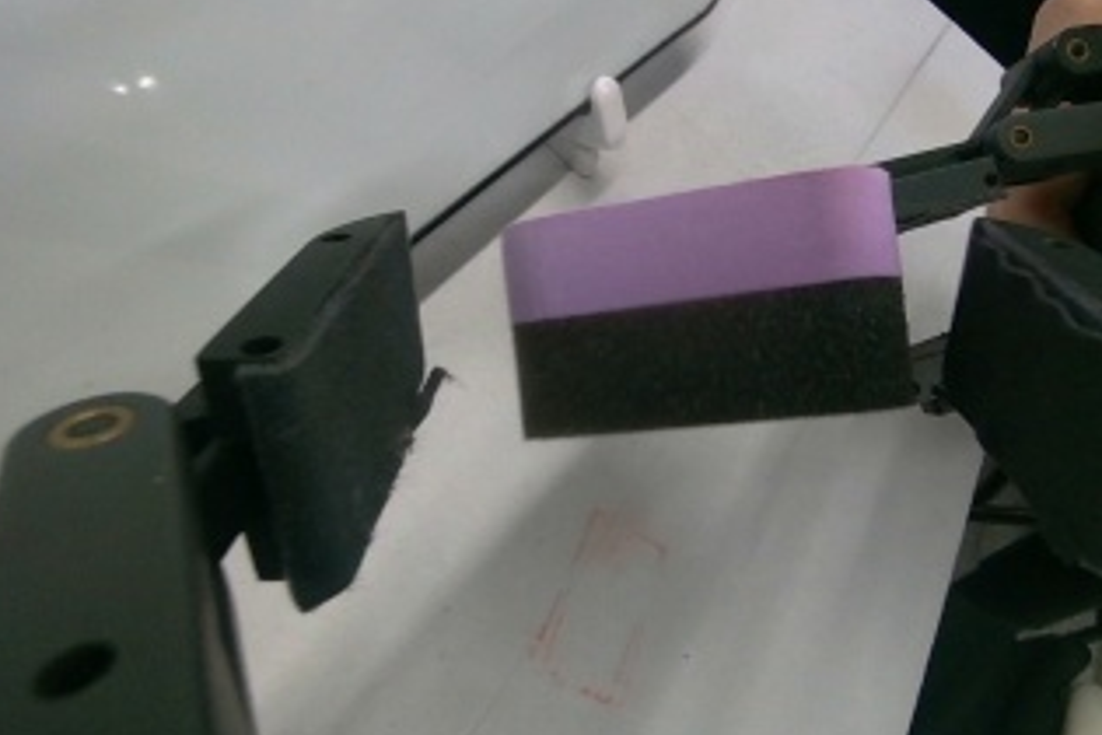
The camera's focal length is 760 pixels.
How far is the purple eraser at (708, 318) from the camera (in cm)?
10.1
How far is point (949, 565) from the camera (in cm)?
26.3
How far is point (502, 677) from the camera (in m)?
0.177
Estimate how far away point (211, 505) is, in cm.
7.3
